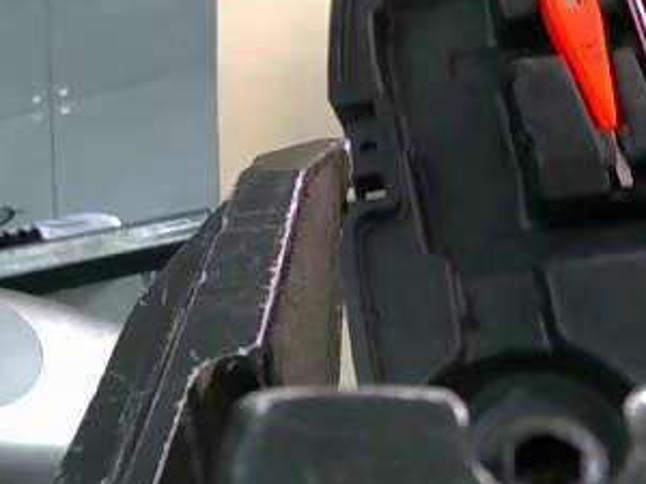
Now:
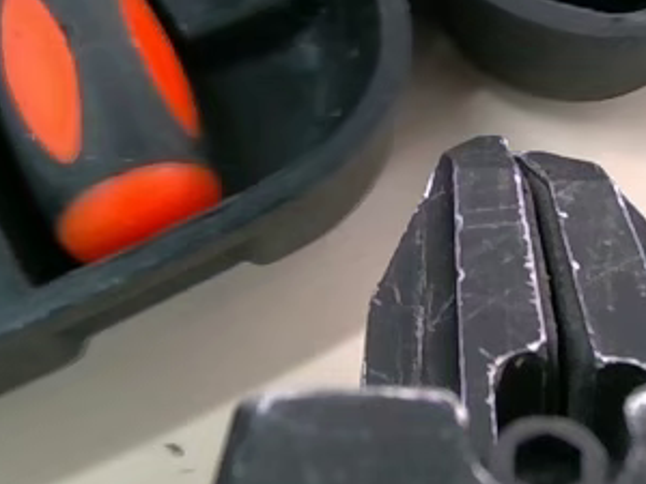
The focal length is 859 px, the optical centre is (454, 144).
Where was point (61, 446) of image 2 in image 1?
out of view
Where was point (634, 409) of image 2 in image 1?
on the gripper
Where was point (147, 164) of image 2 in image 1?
out of view
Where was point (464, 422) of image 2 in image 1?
on the gripper
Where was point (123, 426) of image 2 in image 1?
out of view
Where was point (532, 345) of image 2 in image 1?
out of view
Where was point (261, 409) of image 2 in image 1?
on the gripper
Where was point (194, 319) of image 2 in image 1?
out of view
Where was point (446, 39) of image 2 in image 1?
out of view
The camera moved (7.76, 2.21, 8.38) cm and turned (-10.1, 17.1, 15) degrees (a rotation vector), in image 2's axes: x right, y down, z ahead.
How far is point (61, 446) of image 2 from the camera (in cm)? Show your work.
Match in image 1: out of view, so can't triangulate
Depth by eye: about 11.7 cm
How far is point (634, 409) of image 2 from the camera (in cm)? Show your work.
Match in image 1: it moves with the camera, so can't triangulate
Depth by eye: about 5.5 cm
